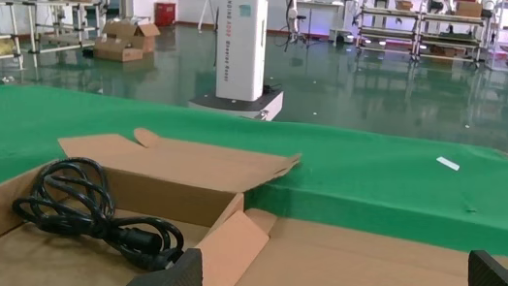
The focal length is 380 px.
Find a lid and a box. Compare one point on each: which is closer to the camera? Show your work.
Lid: at (212, 167), depth ≈ 57.0 cm
Box: at (466, 9), depth ≈ 558.9 cm
Comparison: 57.0 < 558.9
Closer: lid
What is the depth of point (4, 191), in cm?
41.0
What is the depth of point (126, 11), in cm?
628.2
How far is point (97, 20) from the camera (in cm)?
511.7
